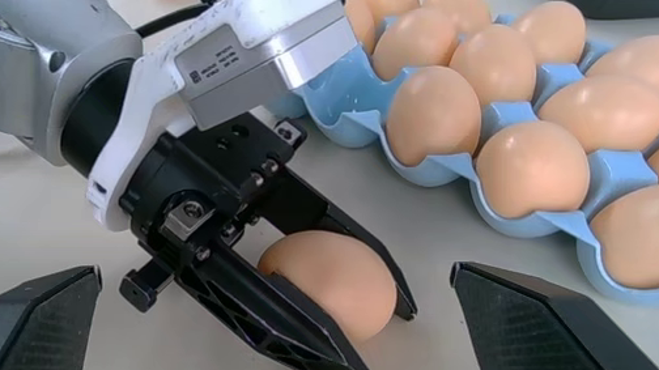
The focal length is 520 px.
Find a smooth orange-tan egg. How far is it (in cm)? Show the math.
Position in the image: (636, 228)
Opposite edges: (634, 191), (634, 288)
Size in the image = 288 − 191 = 97 px
Real size ≈ 3.4 cm
Depth = focal length × real size / size in the image = 520 × 3.4 / 97 = 18.2 cm
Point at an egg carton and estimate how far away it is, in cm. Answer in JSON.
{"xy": [348, 100], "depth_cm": 25.8}
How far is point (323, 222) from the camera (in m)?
0.196
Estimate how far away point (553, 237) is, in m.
0.226
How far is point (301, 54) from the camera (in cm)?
11.9
